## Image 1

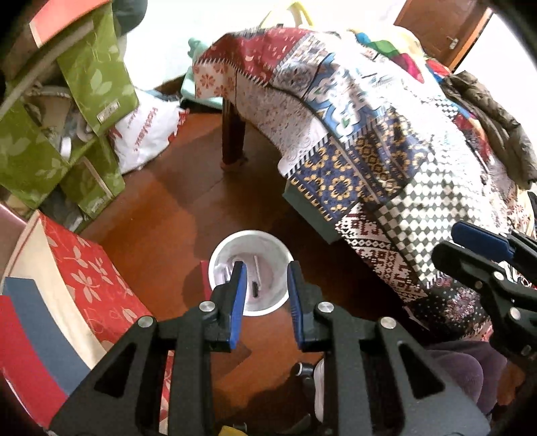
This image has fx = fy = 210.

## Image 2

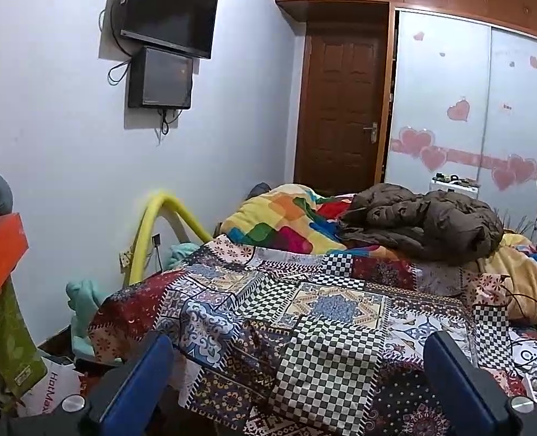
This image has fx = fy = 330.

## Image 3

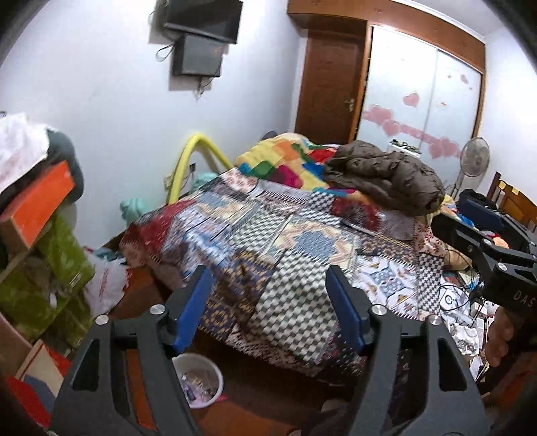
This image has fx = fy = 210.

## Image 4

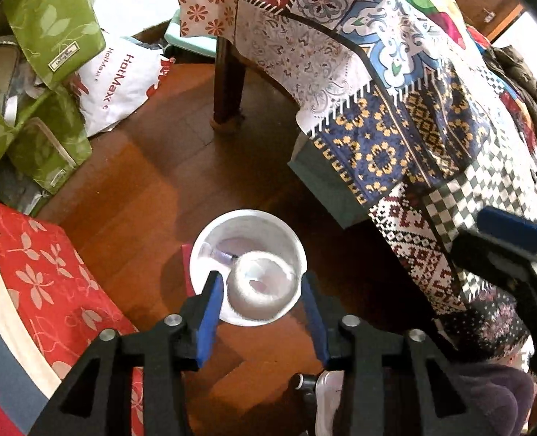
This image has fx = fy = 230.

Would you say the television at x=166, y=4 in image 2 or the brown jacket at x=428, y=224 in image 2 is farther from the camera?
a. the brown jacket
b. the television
b. the television
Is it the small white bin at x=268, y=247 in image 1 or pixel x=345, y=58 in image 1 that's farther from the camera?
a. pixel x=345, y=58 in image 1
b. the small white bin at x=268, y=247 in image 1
b. the small white bin at x=268, y=247 in image 1
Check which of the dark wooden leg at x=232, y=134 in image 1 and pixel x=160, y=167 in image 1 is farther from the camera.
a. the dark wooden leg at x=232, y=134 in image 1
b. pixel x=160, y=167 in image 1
b. pixel x=160, y=167 in image 1
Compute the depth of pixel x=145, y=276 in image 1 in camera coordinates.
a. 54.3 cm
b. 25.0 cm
a. 54.3 cm
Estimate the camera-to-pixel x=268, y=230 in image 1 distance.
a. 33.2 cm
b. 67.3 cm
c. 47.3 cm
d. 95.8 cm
b. 67.3 cm
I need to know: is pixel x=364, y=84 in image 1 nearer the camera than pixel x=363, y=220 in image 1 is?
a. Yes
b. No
a. Yes
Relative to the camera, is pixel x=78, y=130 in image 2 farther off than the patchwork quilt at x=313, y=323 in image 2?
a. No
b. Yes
b. Yes
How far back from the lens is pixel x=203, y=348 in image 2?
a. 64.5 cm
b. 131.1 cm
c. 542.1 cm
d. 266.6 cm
a. 64.5 cm
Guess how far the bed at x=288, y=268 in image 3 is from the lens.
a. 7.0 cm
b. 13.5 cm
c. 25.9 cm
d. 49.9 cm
d. 49.9 cm
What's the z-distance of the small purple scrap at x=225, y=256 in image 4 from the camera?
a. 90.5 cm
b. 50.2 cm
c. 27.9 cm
b. 50.2 cm
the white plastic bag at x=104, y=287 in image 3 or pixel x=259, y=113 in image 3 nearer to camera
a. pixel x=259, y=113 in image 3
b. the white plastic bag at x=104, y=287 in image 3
b. the white plastic bag at x=104, y=287 in image 3
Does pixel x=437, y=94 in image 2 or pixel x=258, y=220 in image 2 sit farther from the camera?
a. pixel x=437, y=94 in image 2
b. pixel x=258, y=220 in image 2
a. pixel x=437, y=94 in image 2
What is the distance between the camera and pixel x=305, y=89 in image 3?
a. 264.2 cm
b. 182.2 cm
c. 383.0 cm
a. 264.2 cm
